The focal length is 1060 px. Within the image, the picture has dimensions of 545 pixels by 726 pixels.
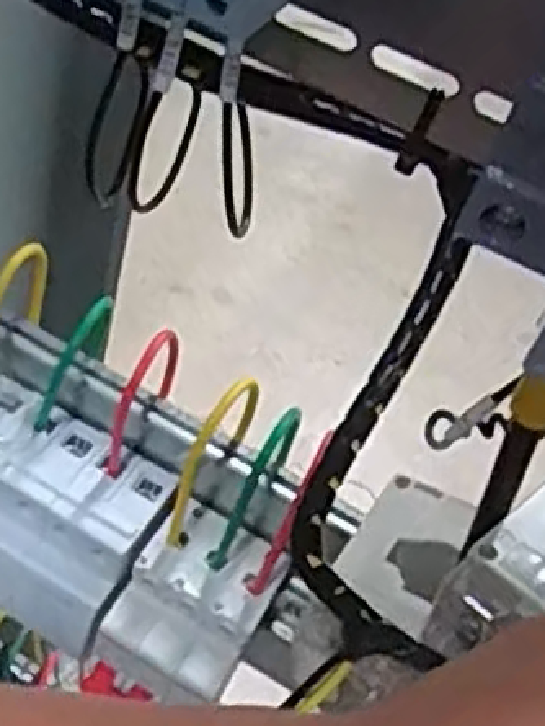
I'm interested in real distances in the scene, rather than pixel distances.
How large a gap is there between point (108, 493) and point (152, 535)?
25 millimetres

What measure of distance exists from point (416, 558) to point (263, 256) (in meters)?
1.585

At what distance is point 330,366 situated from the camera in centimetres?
188.7

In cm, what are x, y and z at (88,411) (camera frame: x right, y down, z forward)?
(-8.1, 2.1, 45.7)

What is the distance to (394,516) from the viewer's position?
15.21 inches

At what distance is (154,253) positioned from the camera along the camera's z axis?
1.840 metres

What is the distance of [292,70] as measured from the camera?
0.309 meters

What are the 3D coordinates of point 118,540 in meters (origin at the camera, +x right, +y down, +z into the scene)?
(-0.062, 0.071, 0.419)

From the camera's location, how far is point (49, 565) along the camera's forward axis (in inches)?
16.80

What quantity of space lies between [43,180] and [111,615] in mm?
233

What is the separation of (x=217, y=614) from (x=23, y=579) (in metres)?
0.082

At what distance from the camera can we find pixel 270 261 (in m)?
1.949

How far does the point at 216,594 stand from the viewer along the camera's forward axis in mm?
421

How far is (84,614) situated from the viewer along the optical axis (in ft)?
1.395

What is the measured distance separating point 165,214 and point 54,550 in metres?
1.393

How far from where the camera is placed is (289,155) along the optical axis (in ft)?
6.208

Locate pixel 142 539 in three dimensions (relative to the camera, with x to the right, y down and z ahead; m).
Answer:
(-0.053, 0.071, 0.426)
